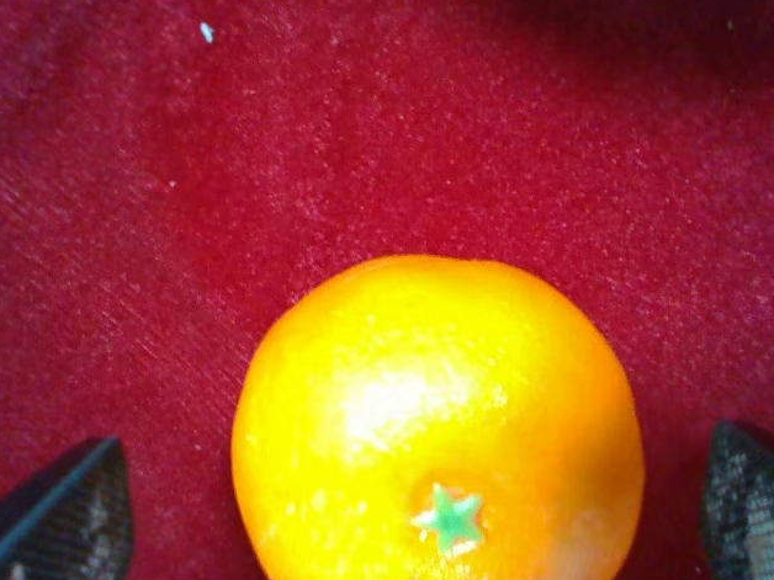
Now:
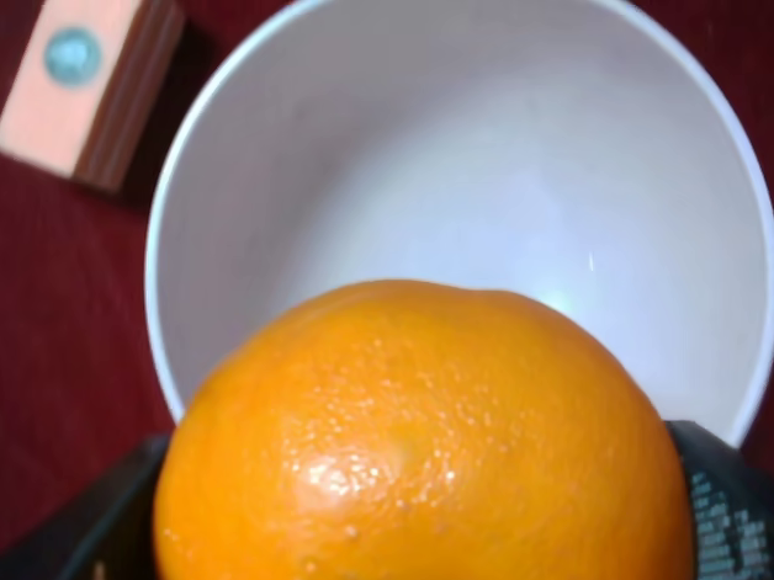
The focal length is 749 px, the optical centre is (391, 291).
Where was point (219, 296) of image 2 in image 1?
out of view
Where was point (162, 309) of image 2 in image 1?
out of view
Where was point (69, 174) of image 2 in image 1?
out of view
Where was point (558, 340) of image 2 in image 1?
moved
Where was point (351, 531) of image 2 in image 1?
moved
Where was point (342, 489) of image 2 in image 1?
moved
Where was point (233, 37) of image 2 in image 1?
out of view
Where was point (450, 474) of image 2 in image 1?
moved
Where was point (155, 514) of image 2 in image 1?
on the gripper
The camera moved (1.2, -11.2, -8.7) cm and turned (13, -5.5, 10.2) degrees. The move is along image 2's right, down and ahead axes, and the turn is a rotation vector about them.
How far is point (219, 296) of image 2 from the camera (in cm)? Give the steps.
Same point in image 1: out of view, so can't triangulate
Estimated depth ≈ 20.5 cm
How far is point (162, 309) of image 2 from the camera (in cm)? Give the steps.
Same point in image 1: out of view, so can't triangulate
Estimated depth ≈ 18.2 cm
